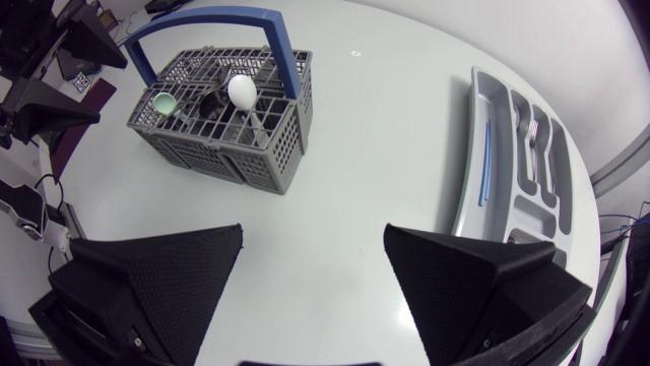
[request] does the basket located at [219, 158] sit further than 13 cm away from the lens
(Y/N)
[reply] Y
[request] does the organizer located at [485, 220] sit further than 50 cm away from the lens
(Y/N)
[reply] N
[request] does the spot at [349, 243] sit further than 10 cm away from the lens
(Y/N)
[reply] Y
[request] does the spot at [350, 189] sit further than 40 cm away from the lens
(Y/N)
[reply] N
